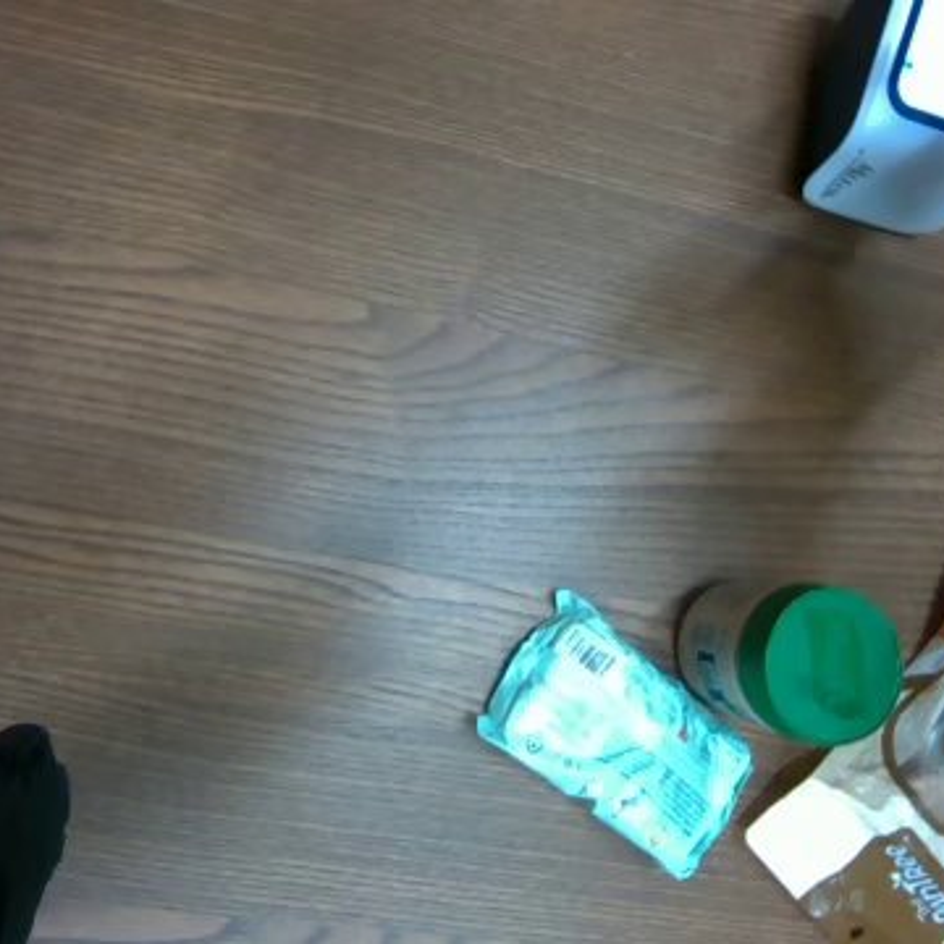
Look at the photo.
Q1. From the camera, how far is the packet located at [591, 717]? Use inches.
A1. Around 15 in.

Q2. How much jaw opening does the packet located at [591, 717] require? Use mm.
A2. Maybe 69 mm.

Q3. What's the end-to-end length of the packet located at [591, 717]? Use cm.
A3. I'd put the packet located at [591, 717] at 12 cm.

